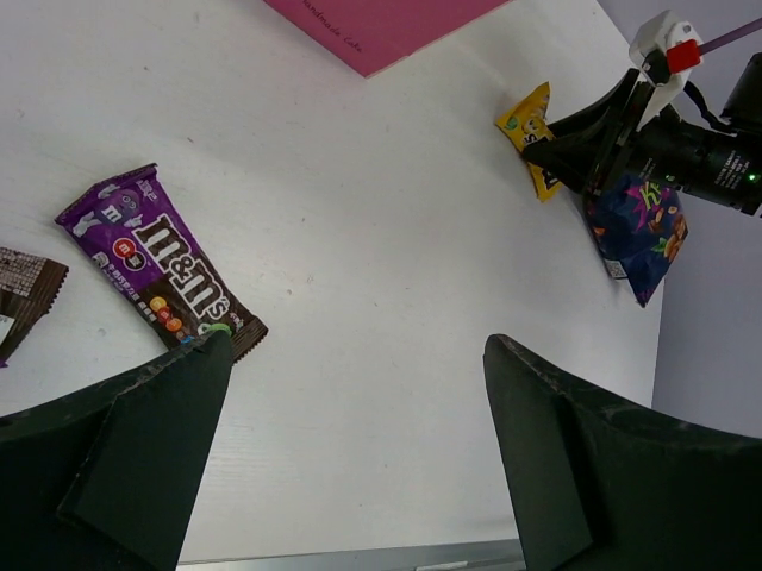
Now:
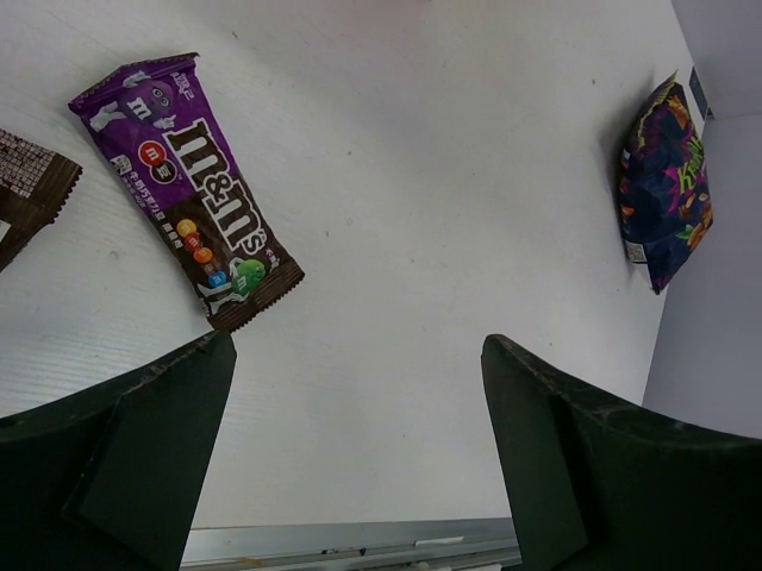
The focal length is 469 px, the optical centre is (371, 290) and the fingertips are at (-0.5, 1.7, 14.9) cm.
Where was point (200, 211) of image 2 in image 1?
[168, 289]
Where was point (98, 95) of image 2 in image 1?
[77, 209]
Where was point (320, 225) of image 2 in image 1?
[282, 285]
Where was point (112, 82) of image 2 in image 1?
[88, 198]
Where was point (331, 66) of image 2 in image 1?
[279, 149]
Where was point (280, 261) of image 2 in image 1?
[244, 321]
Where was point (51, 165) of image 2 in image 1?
[44, 269]
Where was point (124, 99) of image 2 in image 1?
[99, 208]
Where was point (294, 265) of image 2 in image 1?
[258, 323]
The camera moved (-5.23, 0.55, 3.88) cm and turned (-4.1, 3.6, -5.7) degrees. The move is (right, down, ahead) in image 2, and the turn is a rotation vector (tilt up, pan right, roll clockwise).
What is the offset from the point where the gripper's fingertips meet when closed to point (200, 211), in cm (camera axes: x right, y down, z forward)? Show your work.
Match in image 1: (168, 289)
Lens distortion: small
Corrected for the turn = (168, 289) rotated by (4.1, -3.6, 5.7) degrees = (134, 232)
Parallax in x = 134 − 200 = -66 px
Pixels from centre = 134 − 371 = -237 px
Depth = (focal length × move right − pixels from centre × move ahead) / parallax = (469 × (-5.23) − (-237) × 3.88) / (-66) = (-2452.87 − (-919.56)) / (-66) = -1533.31 / (-66) = 23.2 cm
Right of the camera = (x − centre x) × depth / focal length = (200 − 371) × 23.2 / 469 = -8.5 cm
Down from the camera = (y − centre y) × depth / focal length = (211 − 290) × 23.2 / 469 = -3.9 cm
From the fingertips = (right, down, depth) − fingertips = (-8.5, -3.9, 23.2) − (-0.5, 1.7, 14.9) = (-8.0, -5.6, 8.3) cm
Between the fingers? no
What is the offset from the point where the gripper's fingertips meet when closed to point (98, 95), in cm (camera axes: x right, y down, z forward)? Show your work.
Match in image 1: (77, 209)
Lens distortion: small
Corrected for the turn = (77, 209) rotated by (4.1, -3.6, 5.7) degrees = (40, 137)
Parallax in x = 40 − 98 = -58 px
Pixels from centre = 40 − 371 = -331 px
Depth = (focal length × move right − pixels from centre × move ahead) / parallax = (469 × (-5.23) − (-331) × 3.88) / (-58) = (-2452.87 − (-1284.28)) / (-58) = -1168.59 / (-58) = 20.1 cm
Right of the camera ≈ -11.9 cm
Down from the camera ≈ -8.5 cm
From the fingertips = (right, down, depth) − fingertips = (-11.9, -8.5, 20.1) − (-0.5, 1.7, 14.9) = (-11.4, -10.2, 5.2) cm
Between the fingers? no
